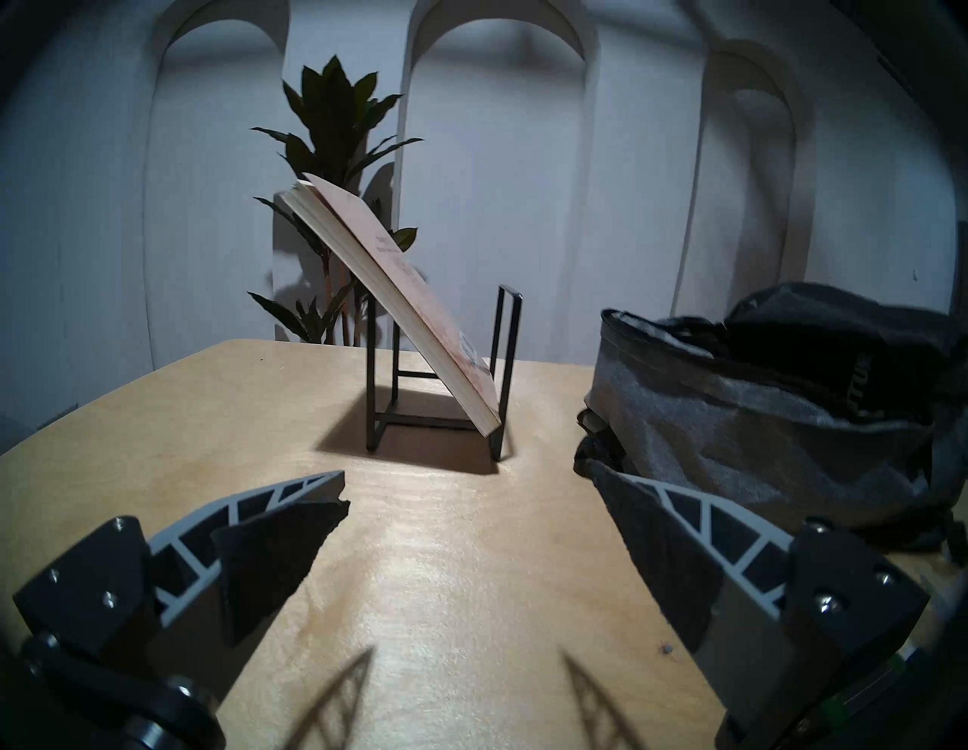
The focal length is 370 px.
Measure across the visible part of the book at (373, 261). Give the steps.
True size ≈ 21.4 cm
Opposite edges: (305, 180), (497, 406)
Apparent size = √((497 − 305)² + (406 − 180)²) = 297 px
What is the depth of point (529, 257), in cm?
173.2
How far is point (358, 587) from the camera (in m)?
0.178
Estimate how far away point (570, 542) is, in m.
0.223
